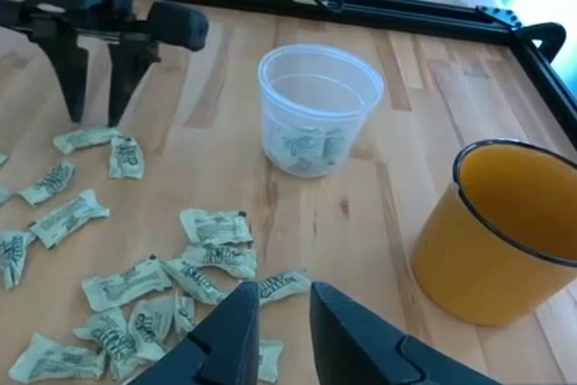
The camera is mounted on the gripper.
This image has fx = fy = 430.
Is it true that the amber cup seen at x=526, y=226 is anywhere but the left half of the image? yes
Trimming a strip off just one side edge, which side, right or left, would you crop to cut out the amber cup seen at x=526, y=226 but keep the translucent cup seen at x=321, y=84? right
